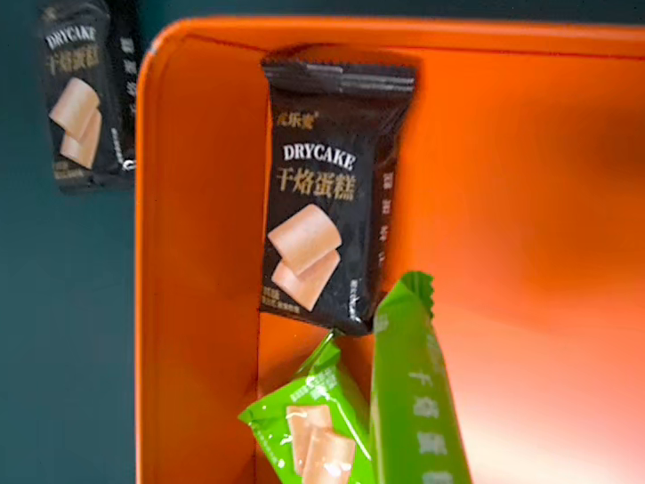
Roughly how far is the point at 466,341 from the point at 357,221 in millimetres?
51

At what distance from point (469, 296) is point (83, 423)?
204mm

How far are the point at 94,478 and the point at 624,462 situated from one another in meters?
0.239

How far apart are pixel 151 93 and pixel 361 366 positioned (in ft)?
0.347

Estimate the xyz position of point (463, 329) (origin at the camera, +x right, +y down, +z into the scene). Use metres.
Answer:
(0.048, 0.027, 0.192)

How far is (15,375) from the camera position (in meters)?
0.326

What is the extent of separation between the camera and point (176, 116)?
18.5cm

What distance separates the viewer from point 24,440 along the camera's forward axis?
32.7 centimetres

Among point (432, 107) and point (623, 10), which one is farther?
point (432, 107)

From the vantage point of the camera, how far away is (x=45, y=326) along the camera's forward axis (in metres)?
0.310

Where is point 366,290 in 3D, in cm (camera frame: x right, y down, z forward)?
(1.6, 1.4, 19.3)

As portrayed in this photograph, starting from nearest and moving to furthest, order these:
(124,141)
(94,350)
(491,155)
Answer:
(491,155), (124,141), (94,350)

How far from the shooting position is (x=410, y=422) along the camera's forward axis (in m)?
0.092

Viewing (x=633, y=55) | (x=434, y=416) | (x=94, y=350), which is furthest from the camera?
(x=94, y=350)

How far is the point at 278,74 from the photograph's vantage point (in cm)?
20.5

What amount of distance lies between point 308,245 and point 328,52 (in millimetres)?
60

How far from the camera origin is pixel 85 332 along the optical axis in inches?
11.63

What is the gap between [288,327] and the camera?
0.746ft

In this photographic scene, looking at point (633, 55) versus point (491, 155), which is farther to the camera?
point (491, 155)

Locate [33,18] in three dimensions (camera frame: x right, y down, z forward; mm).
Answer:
(-128, -95, 293)

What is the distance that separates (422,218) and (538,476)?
86mm

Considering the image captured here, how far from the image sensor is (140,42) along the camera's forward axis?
0.845 ft

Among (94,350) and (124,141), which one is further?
(94,350)
